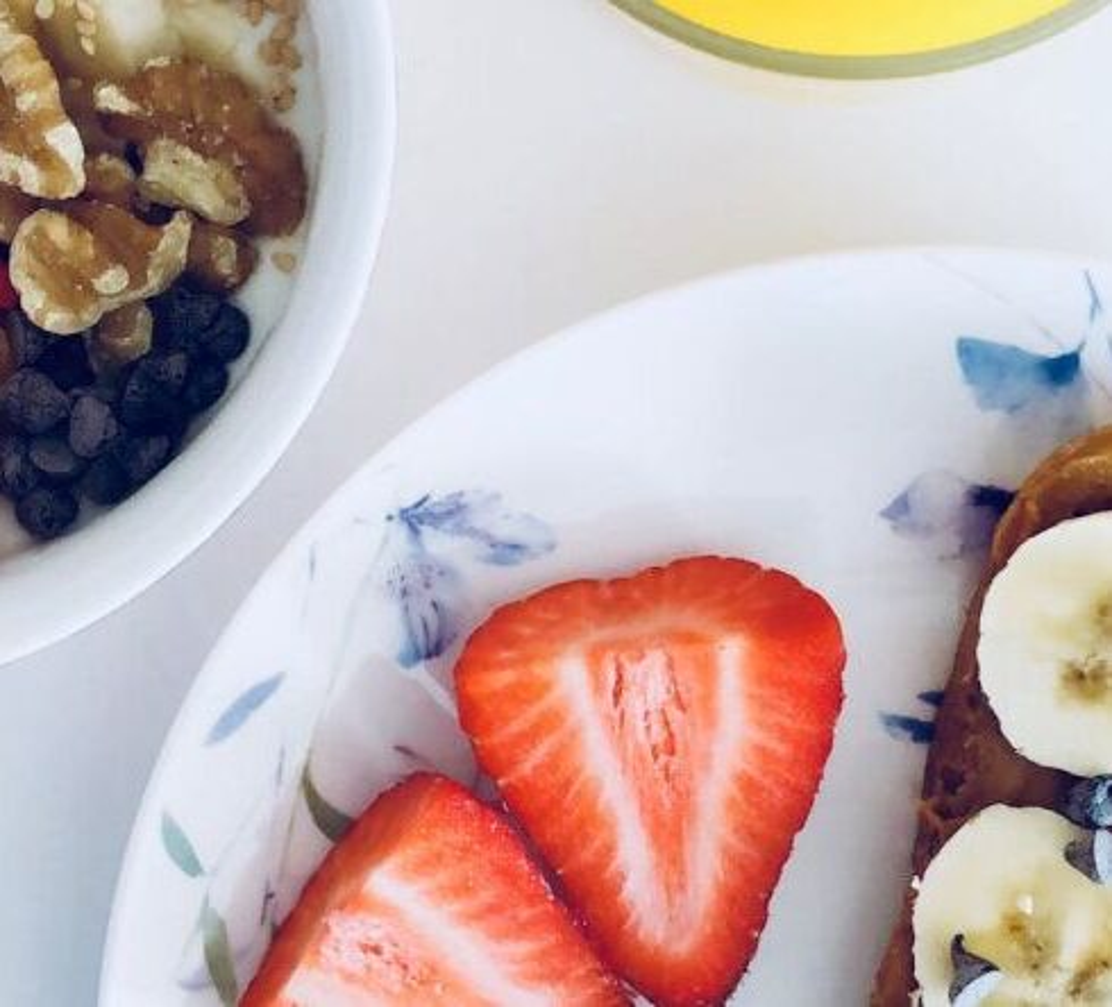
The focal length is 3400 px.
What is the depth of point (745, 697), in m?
0.350
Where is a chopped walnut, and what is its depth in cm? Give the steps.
Position in the image: (214, 132)
Edge pixels: (105, 82), (307, 196)
Size in the image = √((307 - 105)² + (196 - 82)²) = 232 px
Physical size ≈ 2.3 cm
Depth = focal length · physical size / size in the image = 3400 · 2.3 / 232 = 33.7 cm
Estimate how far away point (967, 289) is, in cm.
34.9
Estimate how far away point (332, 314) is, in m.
0.324
